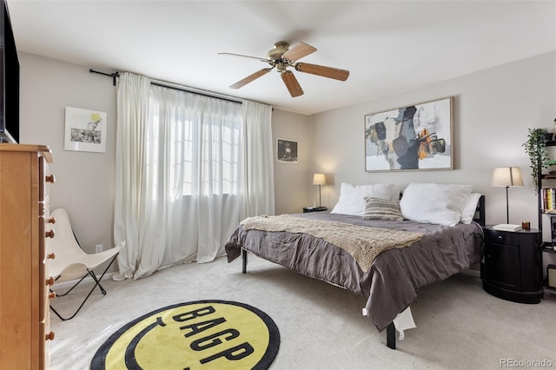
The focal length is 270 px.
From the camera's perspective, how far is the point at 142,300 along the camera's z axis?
261 centimetres

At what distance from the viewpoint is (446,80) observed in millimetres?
3557

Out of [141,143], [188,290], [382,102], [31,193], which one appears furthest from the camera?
[382,102]

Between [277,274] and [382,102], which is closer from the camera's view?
[277,274]

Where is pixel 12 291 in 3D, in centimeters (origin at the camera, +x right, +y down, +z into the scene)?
(-94, 38, 95)

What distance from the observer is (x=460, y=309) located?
2375mm

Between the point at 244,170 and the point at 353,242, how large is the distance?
2.63 m

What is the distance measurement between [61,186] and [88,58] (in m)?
1.41

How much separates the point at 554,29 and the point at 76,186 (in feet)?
16.3

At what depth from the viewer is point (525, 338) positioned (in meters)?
1.92

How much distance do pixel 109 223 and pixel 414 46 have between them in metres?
3.89

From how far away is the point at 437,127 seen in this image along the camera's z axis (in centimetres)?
361

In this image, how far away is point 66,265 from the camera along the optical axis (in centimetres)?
248

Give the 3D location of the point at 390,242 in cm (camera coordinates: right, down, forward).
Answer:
(84, 43, 202)

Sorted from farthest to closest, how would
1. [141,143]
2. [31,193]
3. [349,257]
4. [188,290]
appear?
[141,143] > [188,290] > [349,257] > [31,193]

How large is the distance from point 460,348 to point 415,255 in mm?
638

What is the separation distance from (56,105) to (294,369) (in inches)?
135

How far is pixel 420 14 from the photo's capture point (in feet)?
7.11

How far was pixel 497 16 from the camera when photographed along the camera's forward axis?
2.20 meters

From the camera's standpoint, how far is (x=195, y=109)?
390 centimetres

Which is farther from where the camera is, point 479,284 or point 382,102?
point 382,102

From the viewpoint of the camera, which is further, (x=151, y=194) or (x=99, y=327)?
(x=151, y=194)

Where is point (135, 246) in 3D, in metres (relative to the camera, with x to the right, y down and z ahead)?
(-1.75, 0.75, 3.30)
